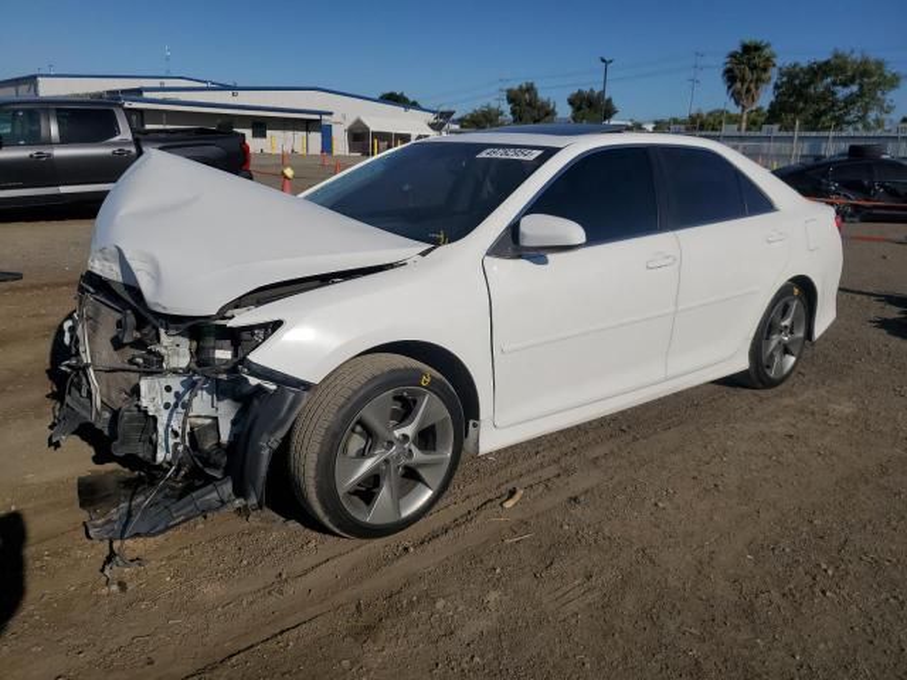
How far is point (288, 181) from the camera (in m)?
6.750
